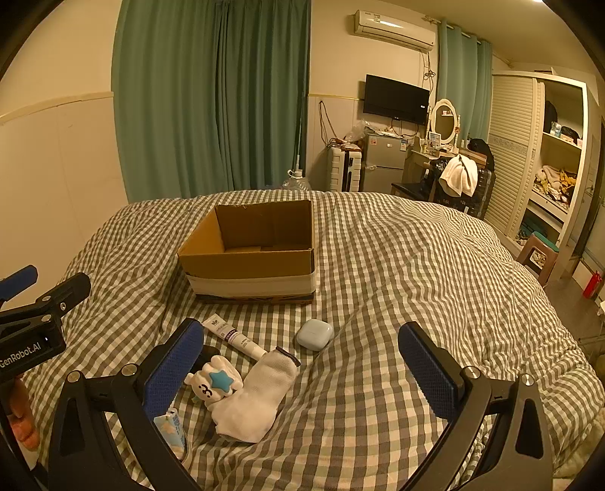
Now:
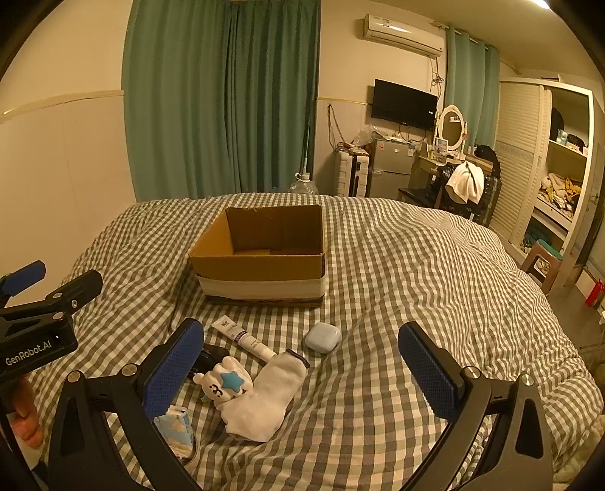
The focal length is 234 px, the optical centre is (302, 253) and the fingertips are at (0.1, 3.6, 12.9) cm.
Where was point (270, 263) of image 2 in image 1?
[259, 260]
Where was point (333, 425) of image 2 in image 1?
[323, 425]
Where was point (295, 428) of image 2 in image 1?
[286, 429]
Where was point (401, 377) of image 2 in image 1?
[394, 374]
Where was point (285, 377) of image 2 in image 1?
[275, 376]
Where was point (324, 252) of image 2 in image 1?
[313, 247]
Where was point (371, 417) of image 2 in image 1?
[364, 417]
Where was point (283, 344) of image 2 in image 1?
[274, 342]
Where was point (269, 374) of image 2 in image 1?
[258, 373]
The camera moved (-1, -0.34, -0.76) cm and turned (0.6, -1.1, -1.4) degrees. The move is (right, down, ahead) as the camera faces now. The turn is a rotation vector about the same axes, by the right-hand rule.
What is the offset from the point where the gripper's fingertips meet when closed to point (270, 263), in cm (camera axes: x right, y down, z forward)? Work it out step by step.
In image 1: (259, 260)
Lens distortion: small
Without the rotation = (259, 260) rotated by (-0.6, 1.1, 1.4) degrees = (263, 261)
Parallax in x = 263 - 270 = -7 px, too small to triangulate
Depth ~ 34.4 cm
Right of the camera = (x - centre x) * depth / focal length = (270 - 302) * 34.4 / 234 = -4.7 cm
Down from the camera = (y - centre y) * depth / focal length = (263 - 253) * 34.4 / 234 = 1.5 cm
From the fingertips = (right, down, depth) - fingertips = (-4.7, 1.5, 34.4) - (0.1, 3.6, 12.9) = (-4.8, -2.1, 21.5) cm
Would closing now pinch that exact spot? no
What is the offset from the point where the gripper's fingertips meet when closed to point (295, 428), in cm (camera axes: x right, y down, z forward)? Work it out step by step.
In image 1: (286, 429)
Lens distortion: too large to triangulate
Depth ~ 17.9 cm
Right of the camera ~ -0.6 cm
Down from the camera ~ 16.9 cm
From the fingertips = (right, down, depth) - fingertips = (-0.6, 16.9, 17.9) - (0.1, 3.6, 12.9) = (-0.7, 13.3, 5.0) cm
Would closing now pinch that exact spot? no
